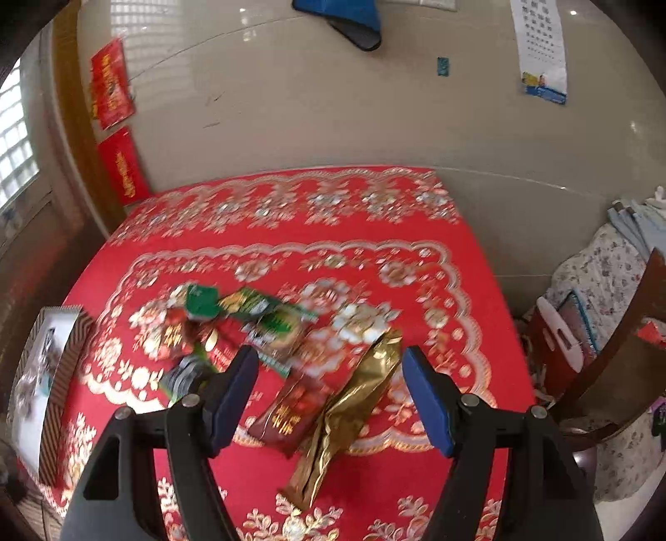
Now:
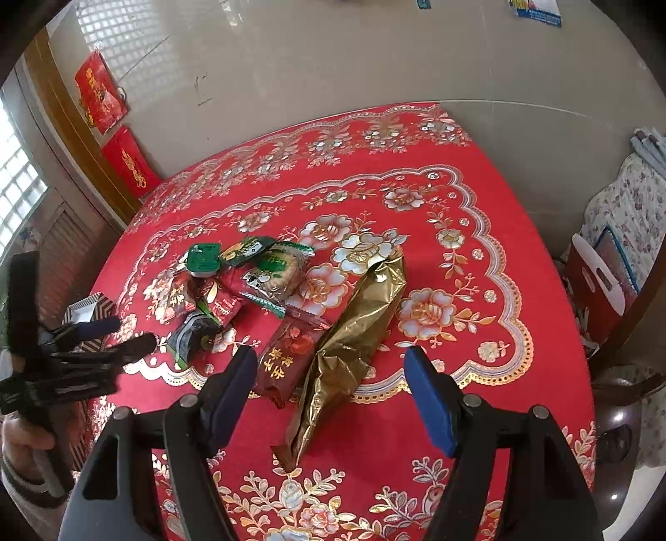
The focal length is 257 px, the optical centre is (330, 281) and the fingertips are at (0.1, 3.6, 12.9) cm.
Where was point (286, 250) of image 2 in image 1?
[289, 312]
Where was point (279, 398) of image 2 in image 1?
[286, 450]
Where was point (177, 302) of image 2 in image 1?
[174, 342]
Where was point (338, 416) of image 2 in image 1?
[337, 466]
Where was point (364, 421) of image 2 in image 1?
[359, 469]
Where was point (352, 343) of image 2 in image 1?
[353, 409]
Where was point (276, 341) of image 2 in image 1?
[282, 399]
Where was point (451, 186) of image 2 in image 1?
[440, 265]
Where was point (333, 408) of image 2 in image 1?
[335, 459]
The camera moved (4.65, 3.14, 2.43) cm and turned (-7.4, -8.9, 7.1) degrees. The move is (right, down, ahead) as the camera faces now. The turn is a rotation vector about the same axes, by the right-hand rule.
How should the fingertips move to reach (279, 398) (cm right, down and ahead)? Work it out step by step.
Same point in image 1: (286, 450)
Lens distortion: significant, but it mostly cancels in the depth
Without the rotation = (286, 450) rotated by (7.4, 8.9, -7.1) degrees = (345, 406)
Parallax in x = 345 − 279 = 66 px
Pixels from centre = 345 − 330 = 15 px
Depth = (focal length × move right − pixels from centre × move ahead) ÷ parallax = (257 × 4.65 − 15 × 2.43) ÷ 66 = (1195.05 − 36.45) ÷ 66 = 1158.6 ÷ 66 = 17.6 cm
Right of the camera ≈ -3.8 cm
Down from the camera ≈ 8.9 cm
From the fingertips = (right, down, depth) − fingertips = (-3.8, 8.9, 17.6) − (0.1, 3.6, 12.9) = (-3.9, 5.3, 4.7) cm
Is that point where the fingertips would close? no
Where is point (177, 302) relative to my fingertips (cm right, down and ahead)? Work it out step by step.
Same point in image 1: (174, 342)
Lens distortion: significant, but it mostly cancels in the depth
Without the rotation = (174, 342) rotated by (7.4, 8.9, -7.1) degrees = (233, 319)
Parallax in x = 233 − 177 = 56 px
Pixels from centre = 233 − 330 = -97 px
Depth = (focal length × move right − pixels from centre × move ahead) ÷ parallax = (257 × 4.65 − (-97) × 2.43) ÷ 56 = (1195.05 − (-235.71)) ÷ 56 = 1430.76 ÷ 56 = 25.5 cm
Right of the camera ≈ -17.4 cm
Down from the camera ≈ 2.4 cm
From the fingertips = (right, down, depth) − fingertips = (-17.4, 2.4, 25.5) − (0.1, 3.6, 12.9) = (-17.5, -1.2, 12.6) cm
Is that point where the fingertips would close? no
